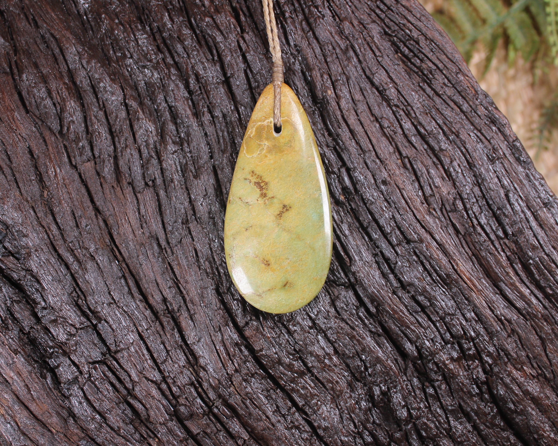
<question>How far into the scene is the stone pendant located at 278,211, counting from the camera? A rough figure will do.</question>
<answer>124 mm.</answer>
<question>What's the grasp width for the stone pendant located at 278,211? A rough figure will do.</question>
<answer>27 mm.</answer>
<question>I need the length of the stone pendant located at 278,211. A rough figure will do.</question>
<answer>60 mm.</answer>
